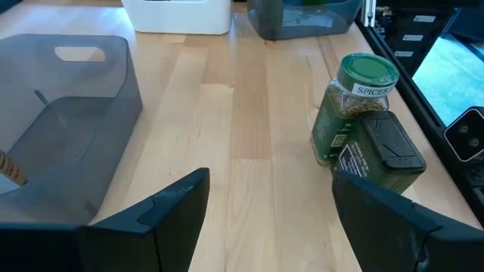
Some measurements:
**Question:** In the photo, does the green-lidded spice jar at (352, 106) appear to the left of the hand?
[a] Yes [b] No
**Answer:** b

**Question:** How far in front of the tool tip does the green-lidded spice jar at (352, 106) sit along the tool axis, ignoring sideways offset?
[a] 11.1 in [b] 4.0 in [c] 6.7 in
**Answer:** b

